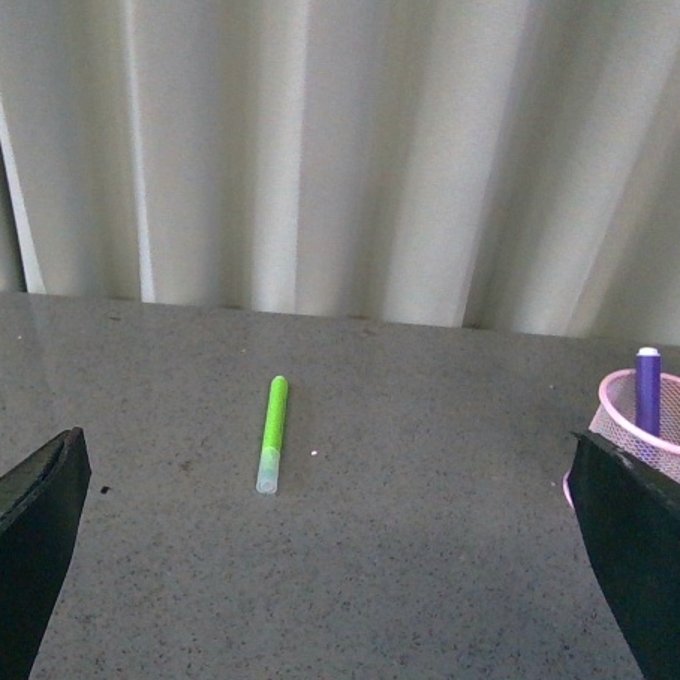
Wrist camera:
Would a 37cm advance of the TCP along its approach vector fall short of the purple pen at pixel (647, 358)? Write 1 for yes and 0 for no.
0
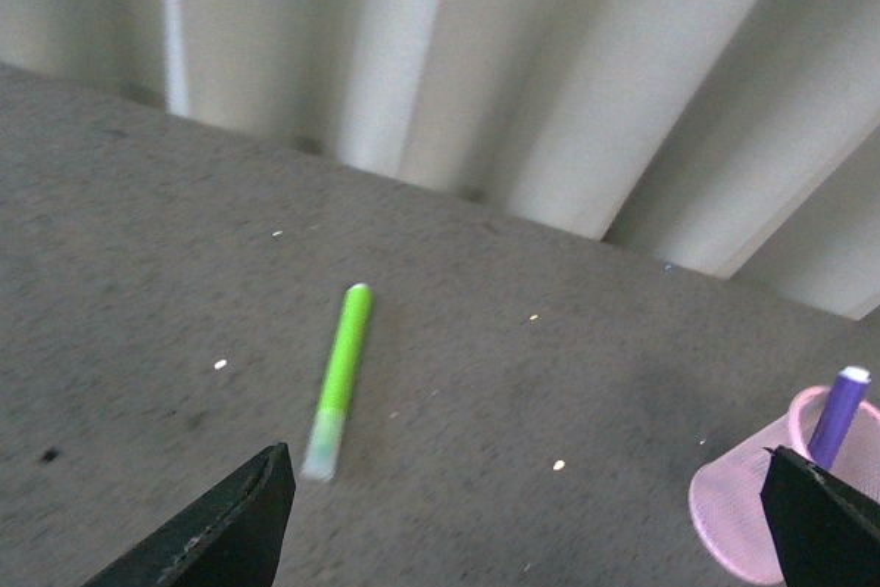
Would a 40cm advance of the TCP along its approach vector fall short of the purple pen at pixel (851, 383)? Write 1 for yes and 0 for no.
0
